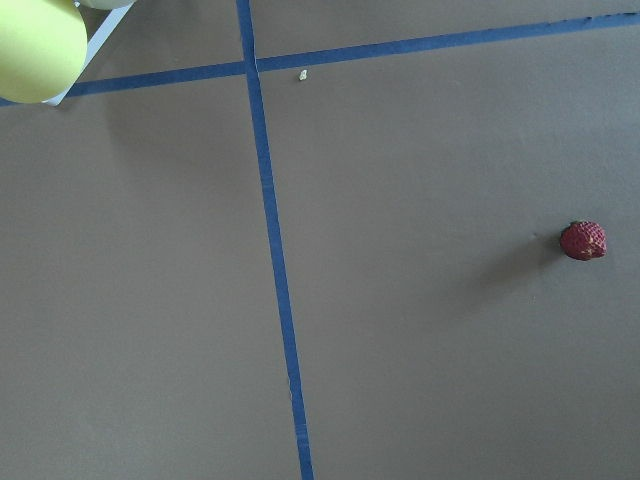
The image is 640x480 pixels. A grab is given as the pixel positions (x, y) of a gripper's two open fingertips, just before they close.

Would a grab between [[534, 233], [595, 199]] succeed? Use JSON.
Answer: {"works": false, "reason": "slips"}

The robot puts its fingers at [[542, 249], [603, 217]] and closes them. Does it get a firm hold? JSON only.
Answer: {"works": true}

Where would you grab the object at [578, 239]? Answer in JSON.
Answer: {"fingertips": [[566, 282], [590, 196]]}

